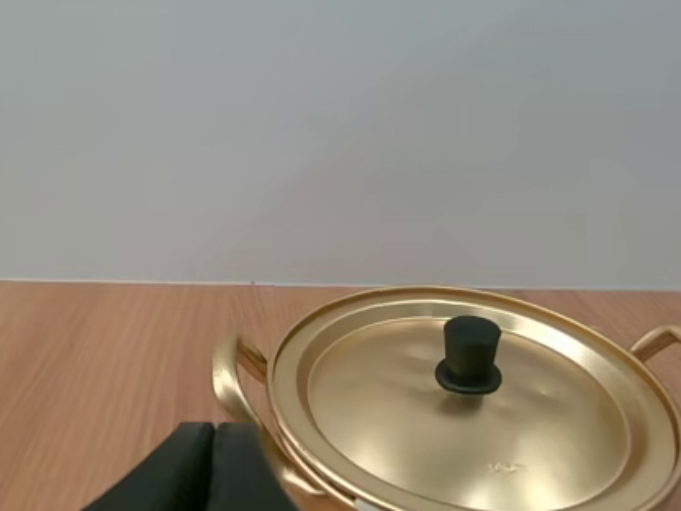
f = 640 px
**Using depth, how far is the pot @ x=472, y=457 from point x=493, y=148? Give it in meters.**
0.290

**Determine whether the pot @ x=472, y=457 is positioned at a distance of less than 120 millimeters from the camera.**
no

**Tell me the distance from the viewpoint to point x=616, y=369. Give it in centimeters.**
29.6

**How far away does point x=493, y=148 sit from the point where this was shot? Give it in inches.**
18.7

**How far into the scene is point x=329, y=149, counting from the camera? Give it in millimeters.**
465

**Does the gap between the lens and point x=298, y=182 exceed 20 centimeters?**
yes

